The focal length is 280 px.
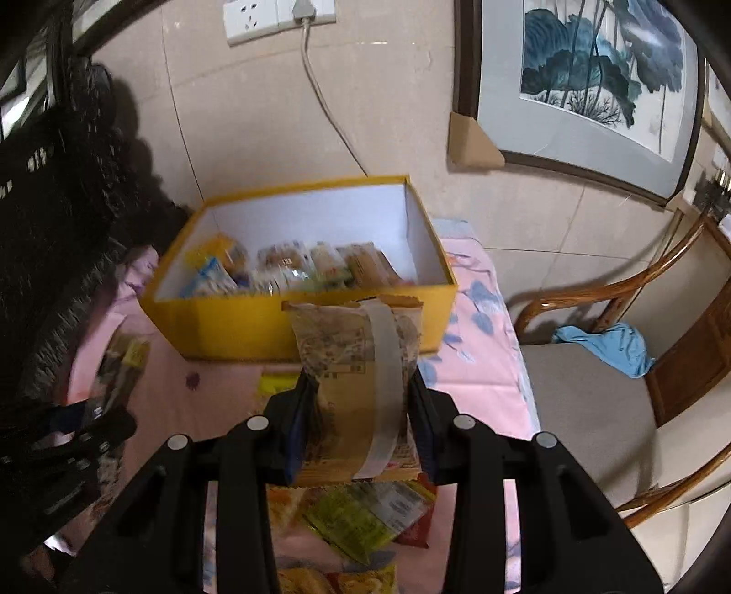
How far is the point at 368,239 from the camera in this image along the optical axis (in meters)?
0.455

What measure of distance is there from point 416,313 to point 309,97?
16.07 inches

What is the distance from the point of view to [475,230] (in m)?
0.531

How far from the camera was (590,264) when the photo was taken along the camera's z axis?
0.576 meters

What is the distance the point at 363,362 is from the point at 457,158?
1.328 ft

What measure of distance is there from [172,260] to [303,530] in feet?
1.112

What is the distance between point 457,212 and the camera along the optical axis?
50.2 centimetres

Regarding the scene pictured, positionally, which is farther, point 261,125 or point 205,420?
point 261,125

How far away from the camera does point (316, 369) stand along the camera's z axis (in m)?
0.107

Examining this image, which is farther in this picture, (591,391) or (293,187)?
(591,391)

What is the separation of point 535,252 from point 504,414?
460 mm

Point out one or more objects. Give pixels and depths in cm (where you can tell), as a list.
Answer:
- blue cloth [607, 342]
- wooden chair [593, 402]: 46.5 cm
- yellow box [256, 320]: 24.7 cm
- pale strip [387, 381]: 10.0 cm

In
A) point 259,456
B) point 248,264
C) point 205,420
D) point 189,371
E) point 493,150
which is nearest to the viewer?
point 259,456

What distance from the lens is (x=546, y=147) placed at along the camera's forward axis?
0.352 m

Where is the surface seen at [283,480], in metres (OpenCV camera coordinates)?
(-0.022, 0.049, 0.062)

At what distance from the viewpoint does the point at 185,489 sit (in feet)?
0.158

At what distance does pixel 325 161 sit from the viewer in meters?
0.432

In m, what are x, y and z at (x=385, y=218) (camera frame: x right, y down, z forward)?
(0.035, -0.126, 0.426)
